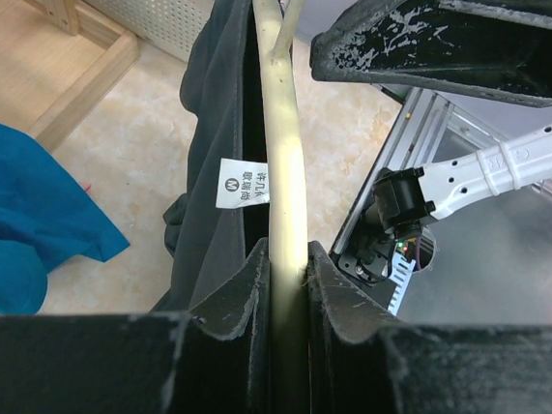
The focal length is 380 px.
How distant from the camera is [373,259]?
577mm

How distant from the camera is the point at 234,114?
0.186 meters

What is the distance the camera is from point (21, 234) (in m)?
0.448

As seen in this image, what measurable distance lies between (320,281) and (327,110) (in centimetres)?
60.2

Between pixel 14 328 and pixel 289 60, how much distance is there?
0.135 meters

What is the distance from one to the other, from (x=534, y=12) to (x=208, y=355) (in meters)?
0.120

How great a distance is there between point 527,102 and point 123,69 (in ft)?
1.970

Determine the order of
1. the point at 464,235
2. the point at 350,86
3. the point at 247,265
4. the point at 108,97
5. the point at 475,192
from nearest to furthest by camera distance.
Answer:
the point at 247,265, the point at 475,192, the point at 108,97, the point at 464,235, the point at 350,86

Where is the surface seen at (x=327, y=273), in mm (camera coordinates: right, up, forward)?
(15, -19, 109)

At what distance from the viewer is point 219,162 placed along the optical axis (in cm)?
20.1

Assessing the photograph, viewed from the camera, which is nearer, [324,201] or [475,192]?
[475,192]

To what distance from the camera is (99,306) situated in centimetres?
49.4

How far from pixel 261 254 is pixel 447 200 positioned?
38.1cm

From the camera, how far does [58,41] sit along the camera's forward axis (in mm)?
594

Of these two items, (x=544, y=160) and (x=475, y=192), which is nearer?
(x=544, y=160)

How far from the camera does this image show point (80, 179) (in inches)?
21.19

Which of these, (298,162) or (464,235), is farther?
(464,235)

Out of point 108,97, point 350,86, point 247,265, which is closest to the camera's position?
point 247,265

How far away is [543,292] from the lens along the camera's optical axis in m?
0.640

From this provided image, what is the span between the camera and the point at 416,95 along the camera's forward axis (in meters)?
0.721

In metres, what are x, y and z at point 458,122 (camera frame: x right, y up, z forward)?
(0.359, 0.166, 0.724)

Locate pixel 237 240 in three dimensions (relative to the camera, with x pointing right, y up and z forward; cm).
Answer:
(-1.8, -1.6, 17.7)

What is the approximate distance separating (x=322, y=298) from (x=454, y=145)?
0.711m
